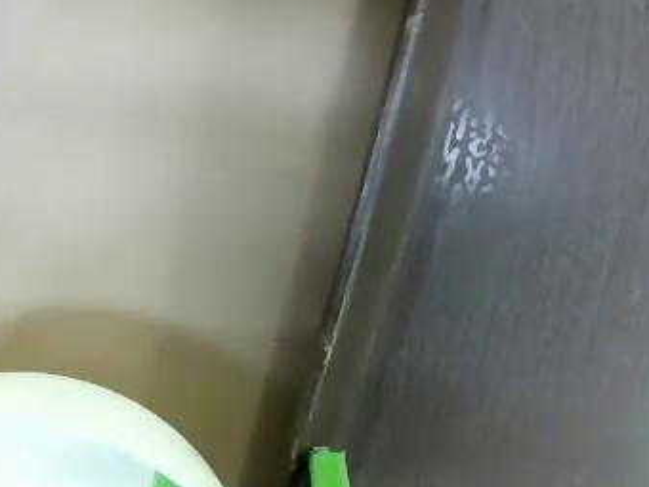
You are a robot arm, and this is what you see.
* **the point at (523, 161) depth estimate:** 16 centimeters
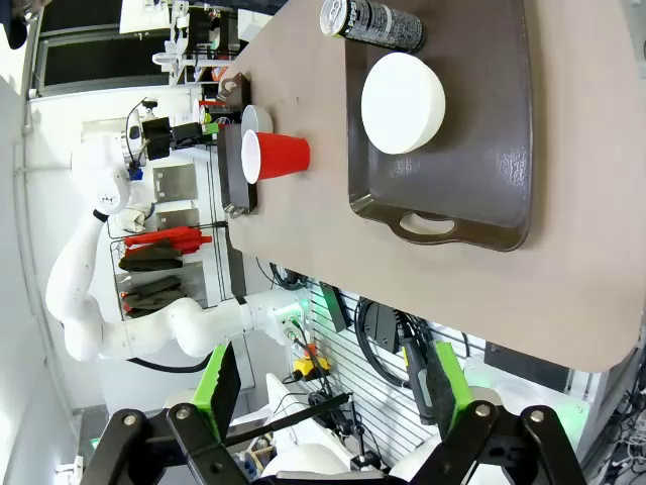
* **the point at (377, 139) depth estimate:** 40 centimeters
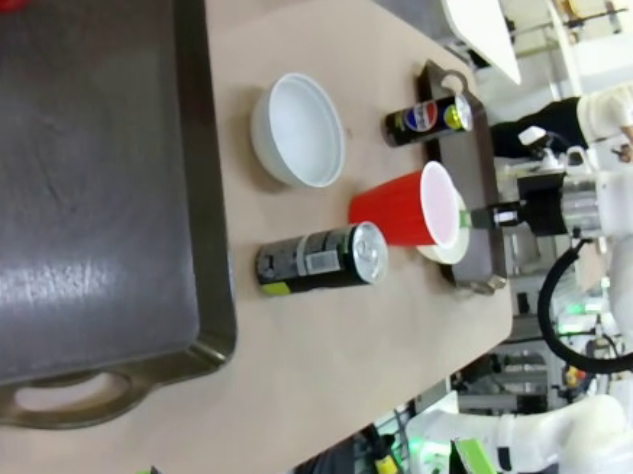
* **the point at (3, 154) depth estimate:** 30 centimeters
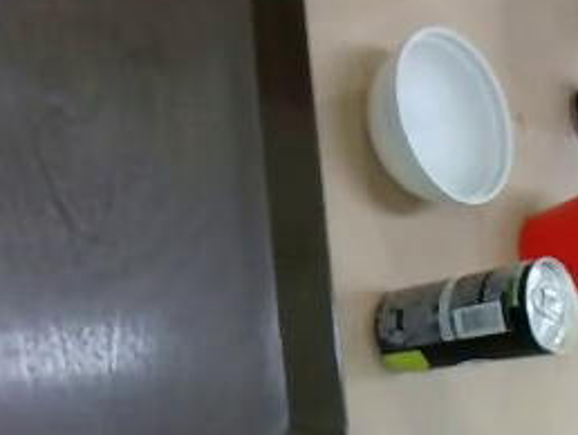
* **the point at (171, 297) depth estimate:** 40 centimeters
